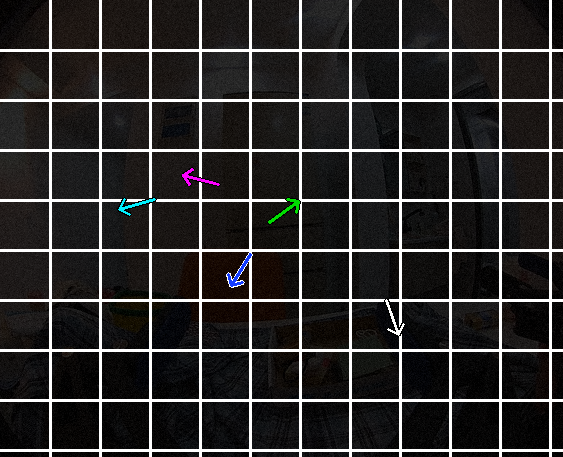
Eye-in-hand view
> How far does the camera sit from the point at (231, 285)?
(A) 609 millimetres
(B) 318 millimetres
A
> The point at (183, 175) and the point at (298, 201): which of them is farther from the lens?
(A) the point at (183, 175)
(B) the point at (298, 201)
A
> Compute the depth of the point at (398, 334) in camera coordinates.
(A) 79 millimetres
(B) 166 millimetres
A
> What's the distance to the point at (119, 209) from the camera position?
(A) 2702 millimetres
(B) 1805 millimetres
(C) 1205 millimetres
A
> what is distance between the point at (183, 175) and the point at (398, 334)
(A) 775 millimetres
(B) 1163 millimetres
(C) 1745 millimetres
C
